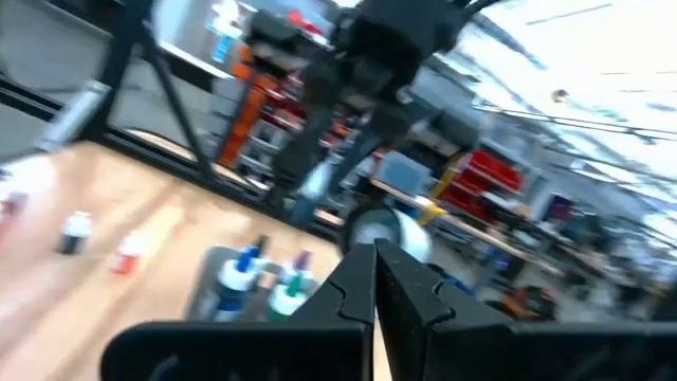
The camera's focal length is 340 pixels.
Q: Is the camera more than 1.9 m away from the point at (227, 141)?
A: Yes
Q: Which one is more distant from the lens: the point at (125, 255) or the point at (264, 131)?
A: point at (264, 131)
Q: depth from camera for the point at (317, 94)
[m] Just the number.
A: 0.24
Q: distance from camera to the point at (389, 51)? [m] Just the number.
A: 0.23
